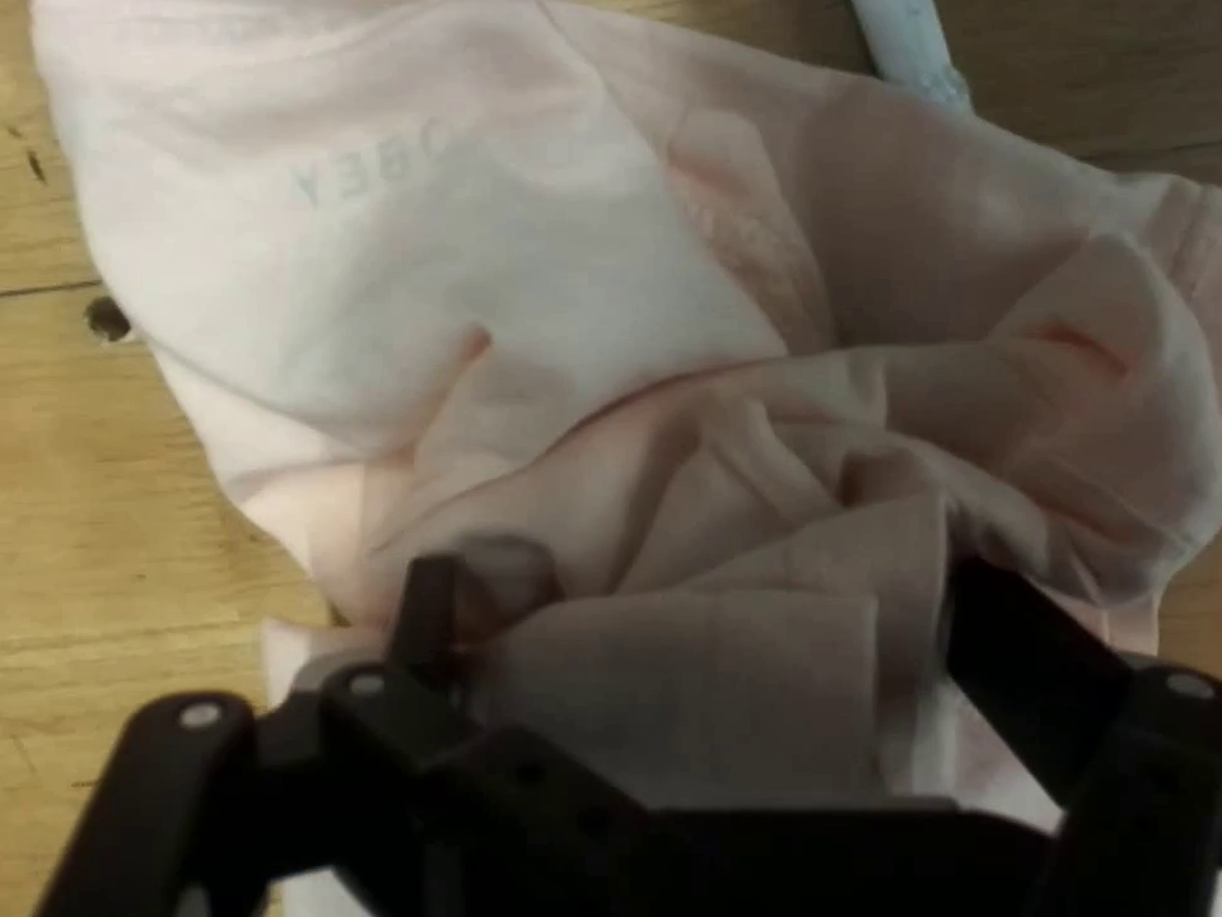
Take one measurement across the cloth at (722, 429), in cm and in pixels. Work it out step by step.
Actual size ≈ 18.0 cm
Opposite edges: (87, 234), (1177, 570)
Apparent size = √((1177 - 87)² + (570 - 234)²) = 1141 px
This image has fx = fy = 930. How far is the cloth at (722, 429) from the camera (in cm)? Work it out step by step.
Depth = focal length · actual size / apparent size = 930 · 18.0 / 1141 = 14.7 cm
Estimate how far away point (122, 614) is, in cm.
21.3
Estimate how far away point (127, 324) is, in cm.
19.8
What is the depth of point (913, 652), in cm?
13.1
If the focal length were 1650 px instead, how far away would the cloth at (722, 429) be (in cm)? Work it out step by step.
Depth = focal length · actual size / apparent size = 1650 · 18.0 / 1141 = 26.0 cm
